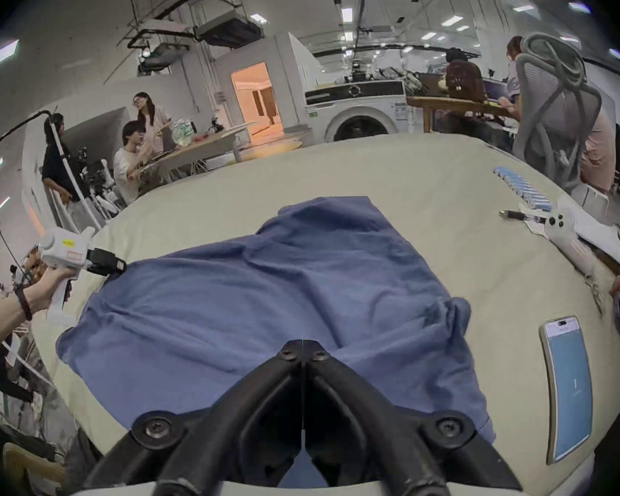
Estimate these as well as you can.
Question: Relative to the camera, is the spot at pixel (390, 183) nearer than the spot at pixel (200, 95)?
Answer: yes

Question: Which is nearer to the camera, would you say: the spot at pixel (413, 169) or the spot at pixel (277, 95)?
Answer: the spot at pixel (413, 169)

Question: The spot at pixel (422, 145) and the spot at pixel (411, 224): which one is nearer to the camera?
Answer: the spot at pixel (411, 224)

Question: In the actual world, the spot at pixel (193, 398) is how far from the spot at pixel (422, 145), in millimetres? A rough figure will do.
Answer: 872 mm

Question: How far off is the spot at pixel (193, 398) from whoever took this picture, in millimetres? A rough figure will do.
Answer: 136 mm

